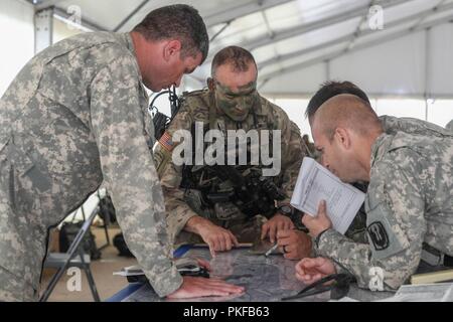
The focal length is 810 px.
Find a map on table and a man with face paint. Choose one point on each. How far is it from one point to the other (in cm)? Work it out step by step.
Map on table: pixel (254, 278), depth ≈ 270.6 cm
Man with face paint: pixel (231, 115), depth ≈ 356.8 cm
Gap across the image ≈ 59.7 cm
Depth gap = 356.8 − 270.6 = 86.2 cm
Distance = √(gap across the image² + depth gap²) = √(59.7² + 86.2²) = 104.9 cm
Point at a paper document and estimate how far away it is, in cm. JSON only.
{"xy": [328, 192], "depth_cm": 287.9}
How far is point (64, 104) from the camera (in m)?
2.55
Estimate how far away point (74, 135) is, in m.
2.59
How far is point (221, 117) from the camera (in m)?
3.60
